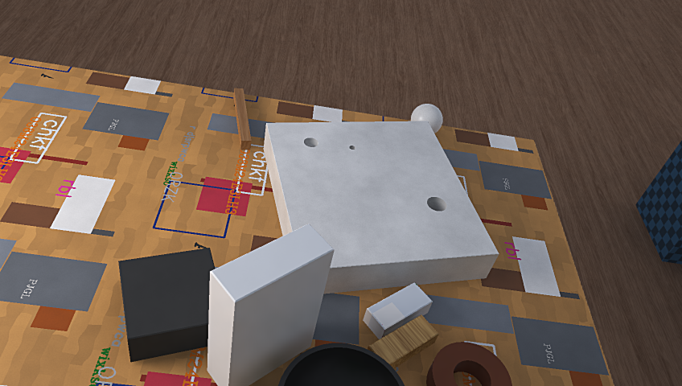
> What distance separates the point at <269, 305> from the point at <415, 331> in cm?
16 centimeters
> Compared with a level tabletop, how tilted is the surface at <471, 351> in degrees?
0°
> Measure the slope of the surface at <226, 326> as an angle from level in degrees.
90°
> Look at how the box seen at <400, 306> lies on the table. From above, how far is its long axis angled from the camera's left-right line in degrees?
37°
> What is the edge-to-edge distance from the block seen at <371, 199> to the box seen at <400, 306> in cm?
1 centimeter
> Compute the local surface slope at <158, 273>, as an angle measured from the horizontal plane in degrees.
0°
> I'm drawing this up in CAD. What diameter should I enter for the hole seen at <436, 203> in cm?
2 centimeters
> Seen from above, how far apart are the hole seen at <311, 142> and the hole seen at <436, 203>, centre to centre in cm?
15 centimeters
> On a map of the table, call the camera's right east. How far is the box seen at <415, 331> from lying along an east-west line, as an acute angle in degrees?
37°
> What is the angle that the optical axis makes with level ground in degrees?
43°
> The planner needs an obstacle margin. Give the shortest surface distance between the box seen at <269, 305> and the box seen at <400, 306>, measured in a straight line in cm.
6 centimeters
